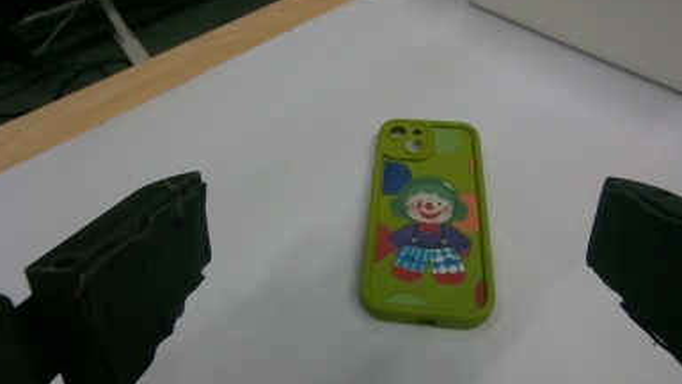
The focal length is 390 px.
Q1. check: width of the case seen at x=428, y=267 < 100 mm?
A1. yes

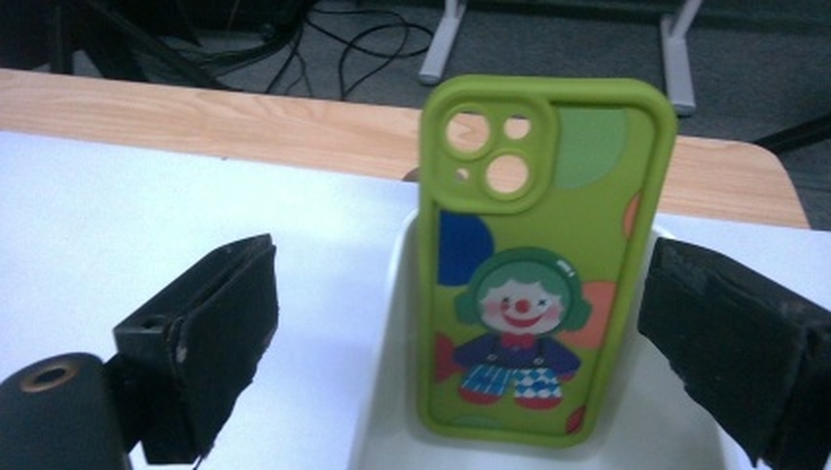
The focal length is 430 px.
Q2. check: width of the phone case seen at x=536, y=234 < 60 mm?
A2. no

